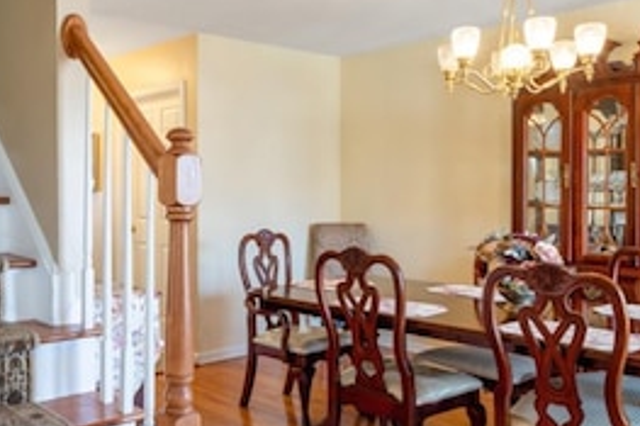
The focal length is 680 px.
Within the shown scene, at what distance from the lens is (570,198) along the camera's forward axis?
4403 mm

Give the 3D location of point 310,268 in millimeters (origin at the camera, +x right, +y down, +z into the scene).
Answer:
(-132, 454, 5681)

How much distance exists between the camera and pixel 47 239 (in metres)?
2.10

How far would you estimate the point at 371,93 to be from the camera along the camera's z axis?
567cm

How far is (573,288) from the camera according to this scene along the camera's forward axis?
7.99ft

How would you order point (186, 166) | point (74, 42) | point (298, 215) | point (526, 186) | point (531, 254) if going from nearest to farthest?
1. point (186, 166)
2. point (74, 42)
3. point (531, 254)
4. point (526, 186)
5. point (298, 215)

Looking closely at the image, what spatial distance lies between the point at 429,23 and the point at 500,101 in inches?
28.4

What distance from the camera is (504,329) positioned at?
275cm

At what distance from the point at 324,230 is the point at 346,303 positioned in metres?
2.54

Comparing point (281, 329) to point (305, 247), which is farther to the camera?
point (305, 247)

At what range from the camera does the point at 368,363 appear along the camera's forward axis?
9.90 feet

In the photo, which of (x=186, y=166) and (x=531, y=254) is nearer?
(x=186, y=166)

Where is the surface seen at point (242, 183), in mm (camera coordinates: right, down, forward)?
(-625, -225, 5139)

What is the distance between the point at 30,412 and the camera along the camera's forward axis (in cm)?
174

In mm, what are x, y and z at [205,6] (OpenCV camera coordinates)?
(-734, -1299, 4145)

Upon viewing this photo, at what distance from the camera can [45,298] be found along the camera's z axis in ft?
6.72

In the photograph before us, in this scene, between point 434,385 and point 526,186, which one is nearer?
point 434,385

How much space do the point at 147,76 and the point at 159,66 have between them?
193 millimetres

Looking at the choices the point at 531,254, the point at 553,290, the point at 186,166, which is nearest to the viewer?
the point at 186,166

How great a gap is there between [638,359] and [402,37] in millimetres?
3235

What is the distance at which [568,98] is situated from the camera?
14.5ft

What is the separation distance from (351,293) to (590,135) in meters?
2.11

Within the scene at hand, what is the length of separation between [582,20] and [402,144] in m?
1.45
